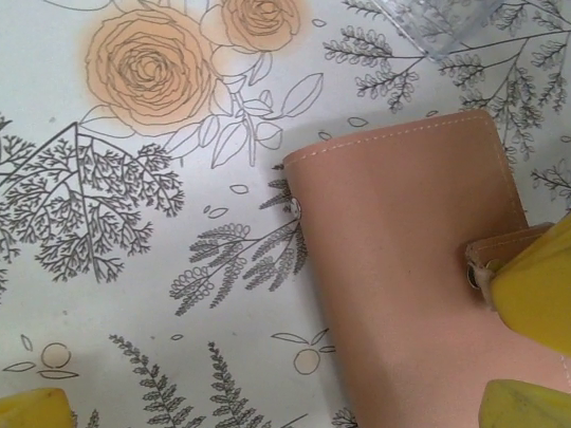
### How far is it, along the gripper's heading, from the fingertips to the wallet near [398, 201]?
Roughly 0.047 metres.

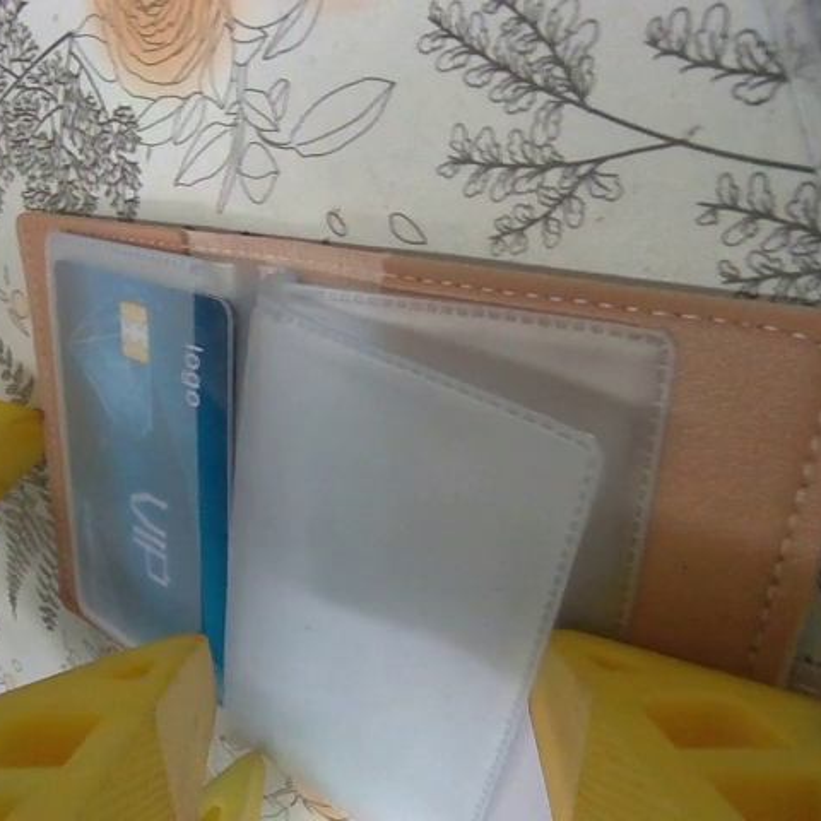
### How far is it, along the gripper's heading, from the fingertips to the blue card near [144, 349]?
Roughly 0.050 metres.

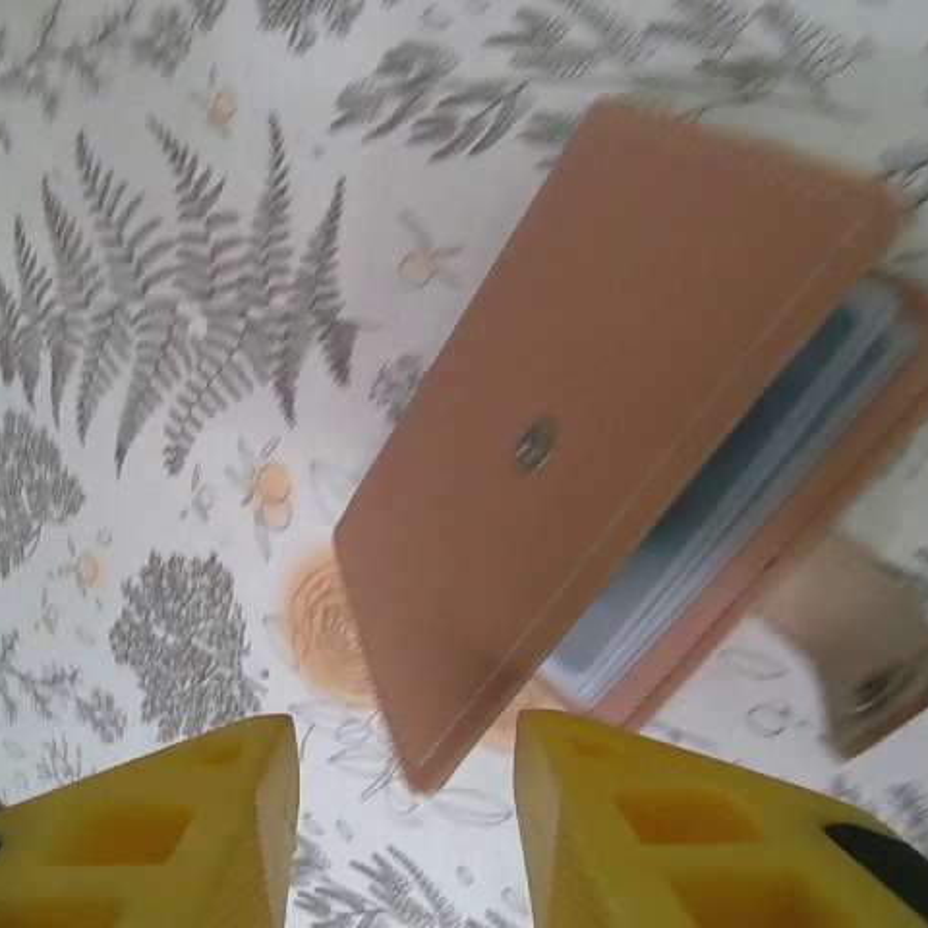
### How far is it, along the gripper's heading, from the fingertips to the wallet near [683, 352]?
Roughly 0.029 metres.

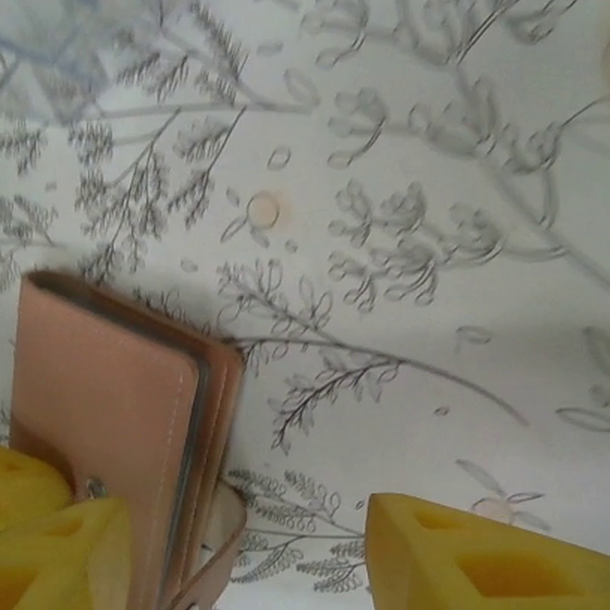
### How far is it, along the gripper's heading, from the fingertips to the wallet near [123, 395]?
Roughly 0.058 metres.

